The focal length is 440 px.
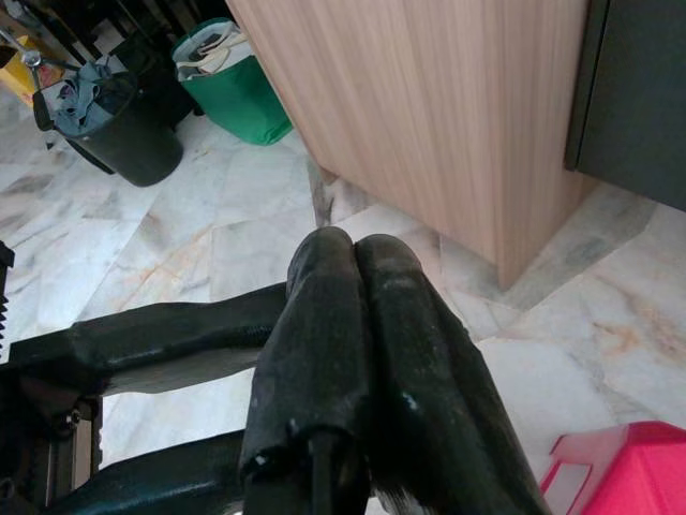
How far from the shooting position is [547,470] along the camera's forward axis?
2.077 feet

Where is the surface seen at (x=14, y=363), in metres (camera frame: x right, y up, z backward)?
(-0.079, -0.028, -0.104)

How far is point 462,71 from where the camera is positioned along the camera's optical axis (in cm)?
47.2

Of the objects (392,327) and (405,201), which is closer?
(392,327)

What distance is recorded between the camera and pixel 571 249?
0.844 metres

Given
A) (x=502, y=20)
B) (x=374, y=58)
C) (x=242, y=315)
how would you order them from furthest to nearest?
(x=374, y=58) → (x=502, y=20) → (x=242, y=315)

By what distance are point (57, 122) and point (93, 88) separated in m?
0.144

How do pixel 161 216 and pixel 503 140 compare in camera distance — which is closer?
pixel 503 140

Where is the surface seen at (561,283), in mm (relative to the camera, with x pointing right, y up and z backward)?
(432, -66, -814)

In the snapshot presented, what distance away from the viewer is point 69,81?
1235 millimetres

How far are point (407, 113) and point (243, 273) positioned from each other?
62.1 cm

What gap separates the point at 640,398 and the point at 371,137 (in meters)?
0.620

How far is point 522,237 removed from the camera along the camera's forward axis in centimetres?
68.5

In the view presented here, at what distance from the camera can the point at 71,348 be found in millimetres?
103

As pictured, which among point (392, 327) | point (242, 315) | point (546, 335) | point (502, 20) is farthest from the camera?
point (546, 335)

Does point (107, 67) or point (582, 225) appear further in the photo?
point (107, 67)

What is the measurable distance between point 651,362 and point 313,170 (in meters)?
0.869

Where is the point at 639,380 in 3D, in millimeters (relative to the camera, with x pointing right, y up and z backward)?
(492, -213, -681)

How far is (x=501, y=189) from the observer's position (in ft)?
1.907

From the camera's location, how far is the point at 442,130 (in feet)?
1.939

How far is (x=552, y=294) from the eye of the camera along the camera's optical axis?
80.8 cm

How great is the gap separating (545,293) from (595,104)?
1.231ft

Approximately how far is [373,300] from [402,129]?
0.643 meters
